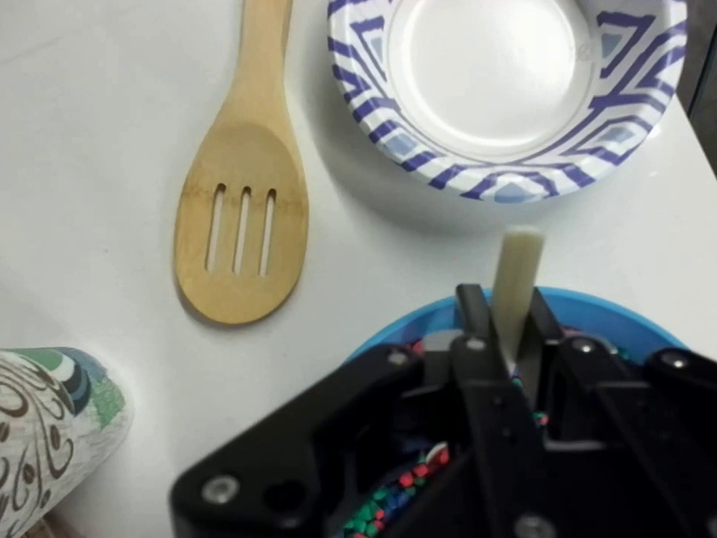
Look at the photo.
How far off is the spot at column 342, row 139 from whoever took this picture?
0.261 m.
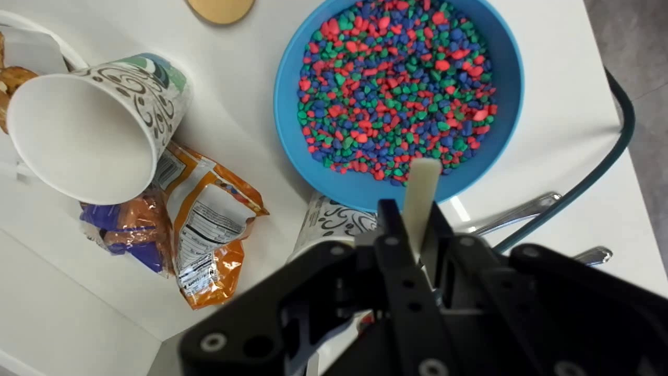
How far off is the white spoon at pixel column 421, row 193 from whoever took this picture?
0.149 m.
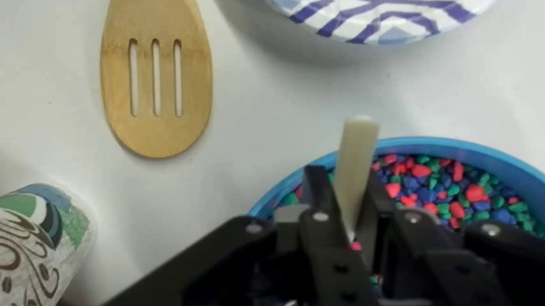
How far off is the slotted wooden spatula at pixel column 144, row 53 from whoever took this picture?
0.246 m.
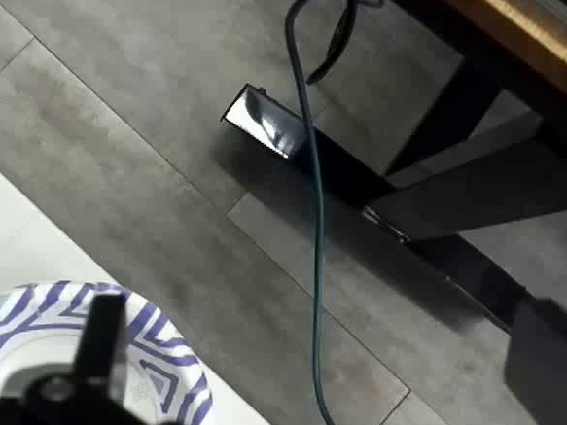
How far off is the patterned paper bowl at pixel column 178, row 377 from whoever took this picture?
0.352 m.
